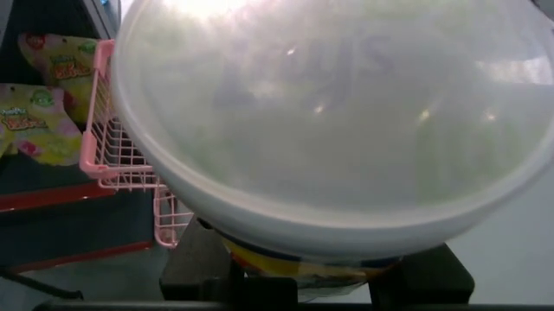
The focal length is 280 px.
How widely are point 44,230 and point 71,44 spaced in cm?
68.1

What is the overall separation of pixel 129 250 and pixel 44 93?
0.636 metres

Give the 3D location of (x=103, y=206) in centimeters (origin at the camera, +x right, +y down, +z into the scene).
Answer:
(-60.7, 17.9, 100.5)

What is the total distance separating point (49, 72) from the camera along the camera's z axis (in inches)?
24.64

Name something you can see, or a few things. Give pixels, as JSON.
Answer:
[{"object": "chip can", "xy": [337, 112]}]

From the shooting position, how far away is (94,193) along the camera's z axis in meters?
0.677

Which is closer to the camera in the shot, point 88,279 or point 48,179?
point 48,179

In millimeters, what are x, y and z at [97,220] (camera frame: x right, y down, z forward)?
(-615, 223, 983)

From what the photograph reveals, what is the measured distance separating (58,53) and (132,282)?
30.56 inches

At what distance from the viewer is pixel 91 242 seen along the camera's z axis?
37.58 inches

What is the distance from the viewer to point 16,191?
62.7 cm

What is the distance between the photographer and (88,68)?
24.93 inches

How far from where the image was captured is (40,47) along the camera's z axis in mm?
599

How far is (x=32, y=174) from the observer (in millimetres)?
646

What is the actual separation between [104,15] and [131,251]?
0.783m

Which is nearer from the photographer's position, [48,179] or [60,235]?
[48,179]

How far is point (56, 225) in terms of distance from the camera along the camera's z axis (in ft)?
3.148
